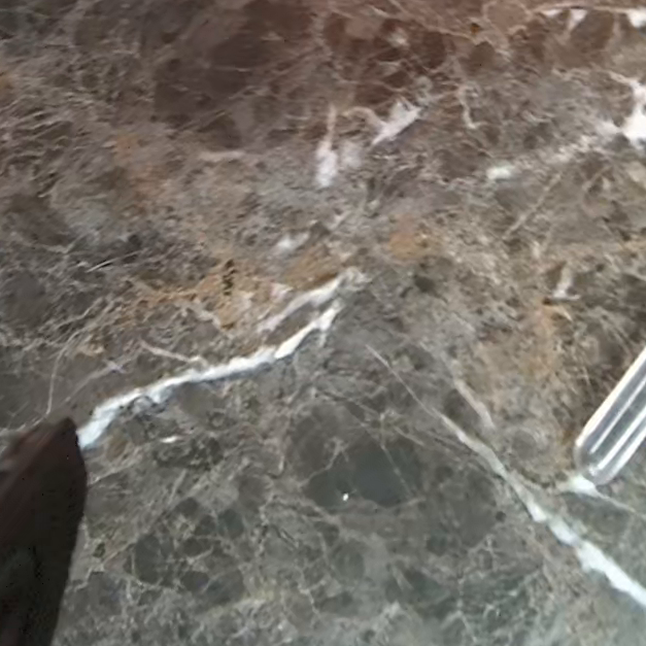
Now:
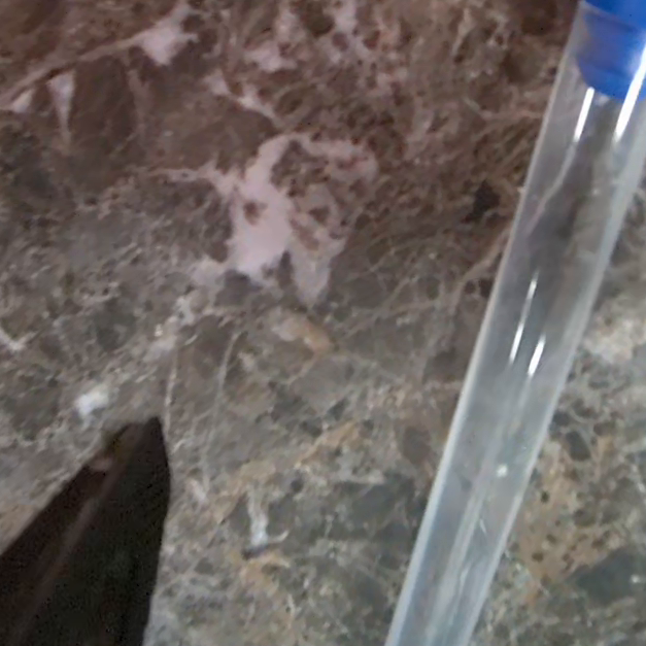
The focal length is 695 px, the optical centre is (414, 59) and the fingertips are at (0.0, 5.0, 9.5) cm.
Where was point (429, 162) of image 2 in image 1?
out of view
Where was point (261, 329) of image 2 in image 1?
[622, 169]
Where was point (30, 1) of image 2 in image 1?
out of view
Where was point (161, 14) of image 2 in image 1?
[644, 6]
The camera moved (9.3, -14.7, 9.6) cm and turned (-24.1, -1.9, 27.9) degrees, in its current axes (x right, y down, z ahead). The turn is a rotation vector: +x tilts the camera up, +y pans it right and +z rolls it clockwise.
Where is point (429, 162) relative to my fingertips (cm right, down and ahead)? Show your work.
Match in image 1: out of view, so can't triangulate
Depth by eye ≈ 11.5 cm
Right of the camera = (x - centre x) × depth / focal length = (429 - 414) × 11.5 / 695 = 0.2 cm
Down from the camera = (y - centre y) × depth / focal length = (162 - 59) × 11.5 / 695 = 1.7 cm
From the fingertips = (right, down, depth) - fingertips = (0.2, 1.7, 11.5) - (0.0, 5.0, 9.5) = (0.2, -3.3, 2.0) cm
Between the fingers? no
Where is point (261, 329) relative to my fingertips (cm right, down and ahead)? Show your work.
Match in image 1: (622, 169)
Lens distortion: small
With the camera's turn undone = (622, 169) rotated by (24.1, 1.9, -27.9) degrees = (614, -243)
Disparity in y = -243 - 329 = -572 px
Pixels from centre = -243 - 59 = -302 px
Depth = (focal length × move down - pixels from centre × move ahead) / disparity = (695 × (-14.7) - (-302) × 9.6) / (-572) = (-10216.5 - (-2899.2)) / (-572) = -7317.3 / (-572) = 12.8 cm
Right of the camera ≈ -2.8 cm
Down from the camera ≈ 4.7 cm
From the fingertips = (right, down, depth) - fingertips = (-2.8, 4.7, 12.8) - (0.0, 5.0, 9.5) = (-2.8, -0.3, 3.3) cm
Between the fingers? no
